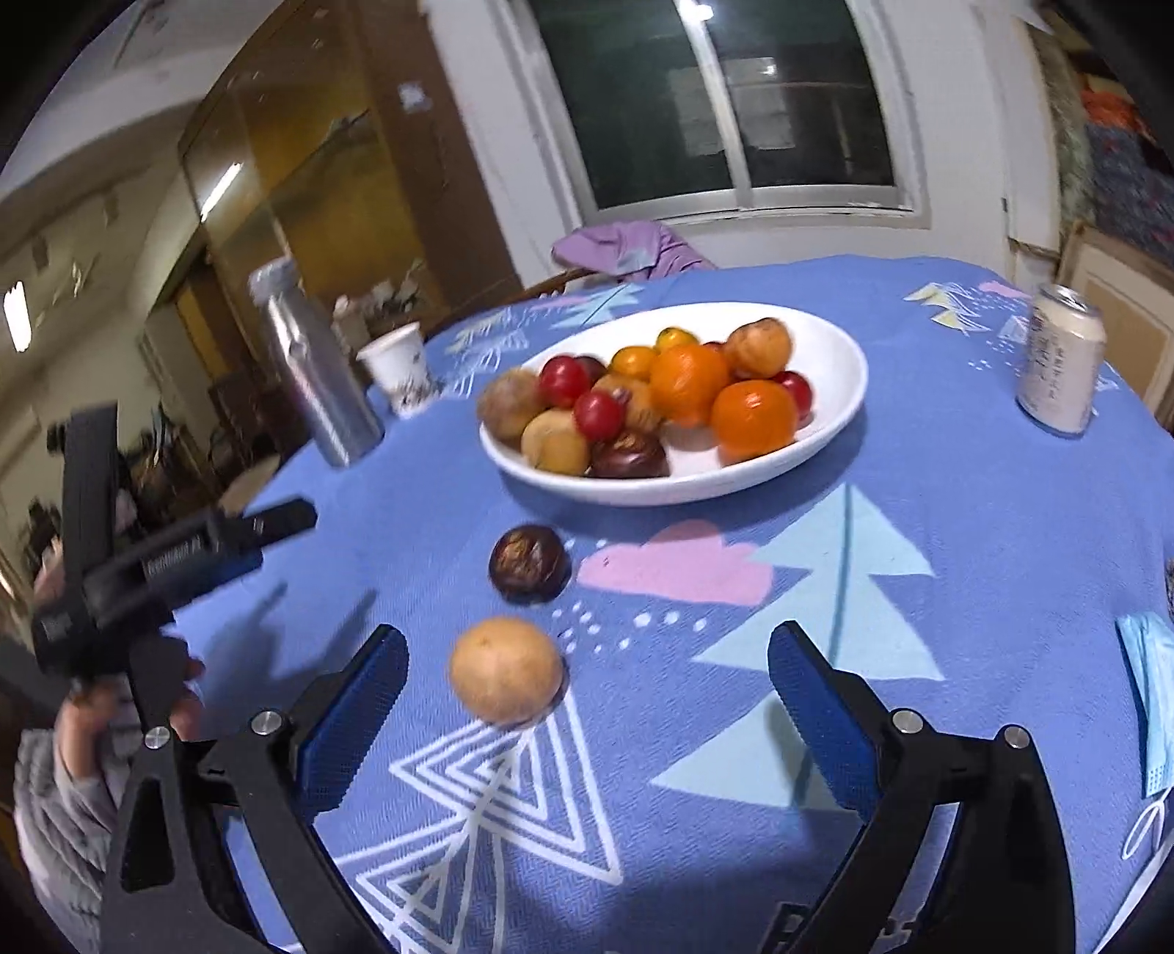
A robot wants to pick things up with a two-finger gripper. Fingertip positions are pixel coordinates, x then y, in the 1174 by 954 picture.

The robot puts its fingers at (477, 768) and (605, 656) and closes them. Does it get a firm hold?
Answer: No

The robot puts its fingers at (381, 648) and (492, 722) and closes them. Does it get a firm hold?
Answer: No

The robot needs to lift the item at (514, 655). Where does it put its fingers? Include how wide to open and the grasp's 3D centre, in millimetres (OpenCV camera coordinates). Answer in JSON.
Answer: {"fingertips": [[451, 729], [572, 629]], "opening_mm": 66, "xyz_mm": [-31, 72, 171]}

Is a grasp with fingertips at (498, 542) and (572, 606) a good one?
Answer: Yes

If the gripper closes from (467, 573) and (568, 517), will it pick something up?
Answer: No

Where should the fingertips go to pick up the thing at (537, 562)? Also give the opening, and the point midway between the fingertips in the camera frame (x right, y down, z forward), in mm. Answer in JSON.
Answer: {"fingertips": [[477, 600], [586, 542]], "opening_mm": 61, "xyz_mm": [-29, 34, 219]}

